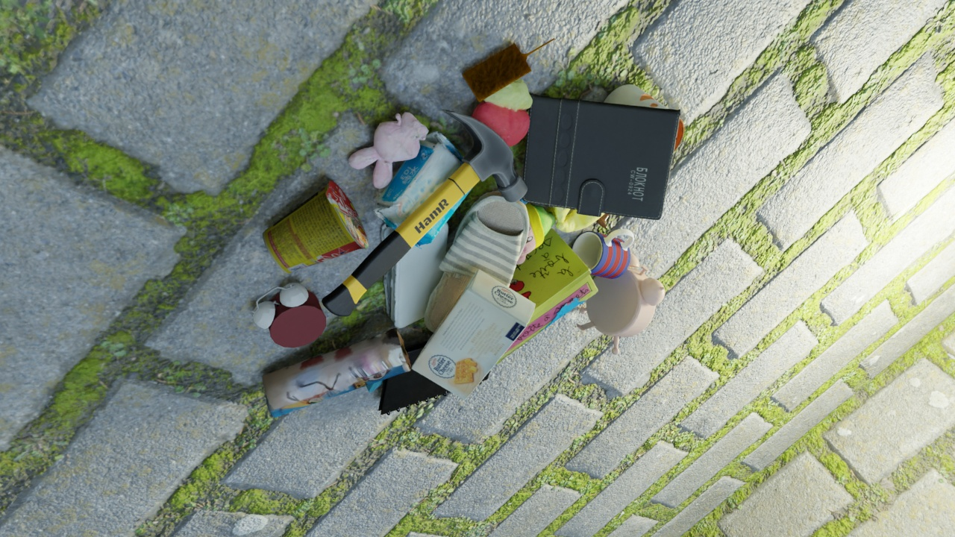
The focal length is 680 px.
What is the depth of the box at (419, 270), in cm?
106.7
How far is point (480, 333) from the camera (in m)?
1.022
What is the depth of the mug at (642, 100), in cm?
102.7
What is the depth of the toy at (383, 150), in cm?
89.9
